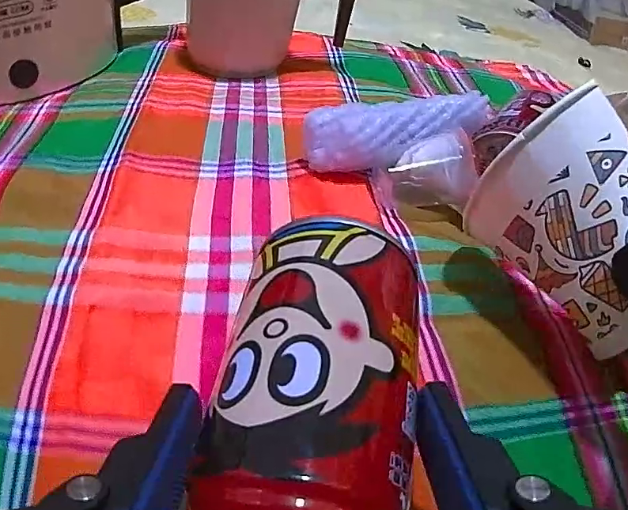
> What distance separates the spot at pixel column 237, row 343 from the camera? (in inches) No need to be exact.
4 inches
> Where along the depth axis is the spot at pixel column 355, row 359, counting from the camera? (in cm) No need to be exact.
10 centimetres
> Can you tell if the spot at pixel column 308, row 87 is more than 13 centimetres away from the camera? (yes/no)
Yes
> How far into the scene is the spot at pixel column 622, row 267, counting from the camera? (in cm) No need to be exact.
13 centimetres
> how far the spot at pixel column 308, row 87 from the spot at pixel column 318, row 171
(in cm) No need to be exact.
11 centimetres
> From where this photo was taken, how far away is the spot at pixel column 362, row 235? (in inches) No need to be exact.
5 inches
